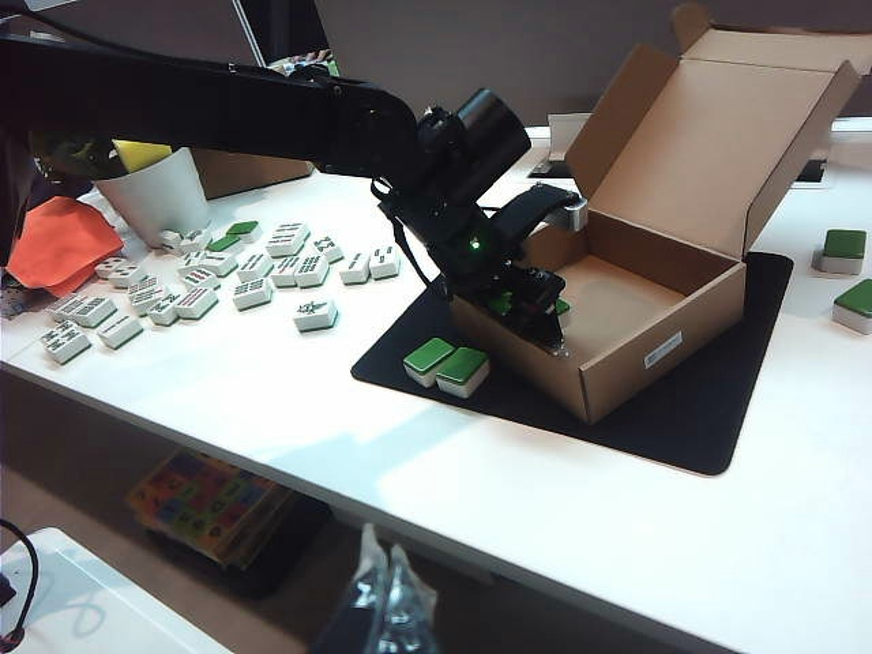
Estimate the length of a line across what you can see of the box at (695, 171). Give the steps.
Real size ≈ 42.1 cm
Edge pixels: (541, 387), (796, 30)
Size in pixels = sqrt((796 - 541)^2 + (387 - 30)^2) = 439 px
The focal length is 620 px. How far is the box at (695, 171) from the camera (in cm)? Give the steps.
Depth = focal length * real size / size in pixels = 620 * 42.1 / 439 = 59.5 cm
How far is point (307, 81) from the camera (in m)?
0.41
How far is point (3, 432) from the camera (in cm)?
200.3
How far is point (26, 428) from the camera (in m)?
1.99
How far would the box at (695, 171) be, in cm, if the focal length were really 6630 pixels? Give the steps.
Depth = focal length * real size / size in pixels = 6630 * 42.1 / 439 = 635.8 cm
